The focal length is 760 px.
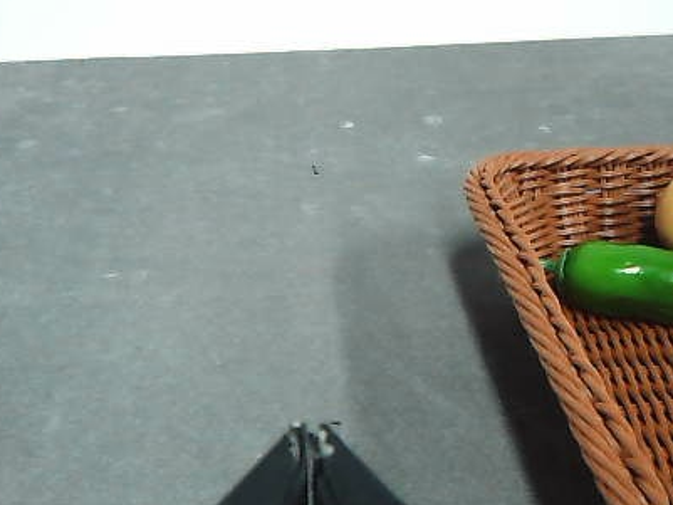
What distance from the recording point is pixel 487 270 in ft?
1.32

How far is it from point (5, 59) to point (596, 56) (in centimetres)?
54.9

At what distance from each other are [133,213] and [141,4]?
33.3 cm

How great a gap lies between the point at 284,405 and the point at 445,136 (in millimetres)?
299

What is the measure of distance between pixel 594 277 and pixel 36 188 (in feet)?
1.15

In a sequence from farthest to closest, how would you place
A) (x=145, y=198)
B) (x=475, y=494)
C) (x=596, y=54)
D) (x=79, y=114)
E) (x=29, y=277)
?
1. (x=596, y=54)
2. (x=79, y=114)
3. (x=145, y=198)
4. (x=29, y=277)
5. (x=475, y=494)

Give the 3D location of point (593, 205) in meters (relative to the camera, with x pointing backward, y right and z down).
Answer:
(-0.381, 0.126, -0.023)

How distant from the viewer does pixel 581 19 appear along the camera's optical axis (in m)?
0.76

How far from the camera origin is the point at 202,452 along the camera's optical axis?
29.2 cm

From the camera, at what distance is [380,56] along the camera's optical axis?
2.373ft

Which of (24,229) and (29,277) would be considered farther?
(24,229)

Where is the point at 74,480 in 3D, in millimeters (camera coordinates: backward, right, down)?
(-279, -98, 86)

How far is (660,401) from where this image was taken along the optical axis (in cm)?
29.8

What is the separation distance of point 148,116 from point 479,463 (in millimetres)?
421

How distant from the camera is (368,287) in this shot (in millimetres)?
390

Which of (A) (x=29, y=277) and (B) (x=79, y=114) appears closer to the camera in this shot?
(A) (x=29, y=277)

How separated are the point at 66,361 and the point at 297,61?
450mm

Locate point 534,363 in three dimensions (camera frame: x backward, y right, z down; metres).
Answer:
(-0.335, 0.087, 0.049)

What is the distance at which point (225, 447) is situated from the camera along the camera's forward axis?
29.3cm

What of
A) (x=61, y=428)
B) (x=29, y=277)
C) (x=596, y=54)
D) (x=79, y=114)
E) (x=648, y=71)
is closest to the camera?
(x=61, y=428)

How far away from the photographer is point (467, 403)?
314mm

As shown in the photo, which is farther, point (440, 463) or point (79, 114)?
point (79, 114)

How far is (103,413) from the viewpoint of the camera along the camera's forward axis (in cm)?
31.0
